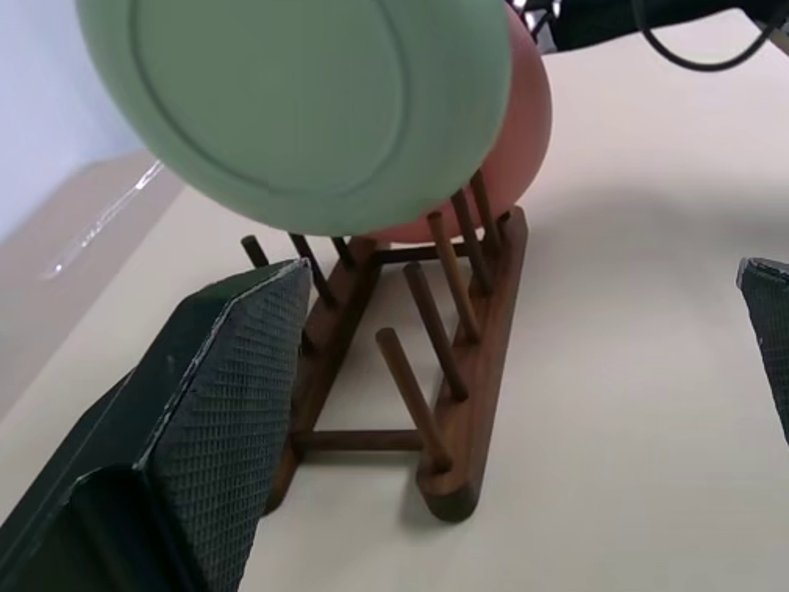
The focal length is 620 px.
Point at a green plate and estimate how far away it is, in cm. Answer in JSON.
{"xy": [292, 16], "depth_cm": 22.2}
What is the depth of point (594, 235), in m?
0.391
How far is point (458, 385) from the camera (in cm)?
27.8
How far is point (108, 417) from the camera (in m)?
0.061
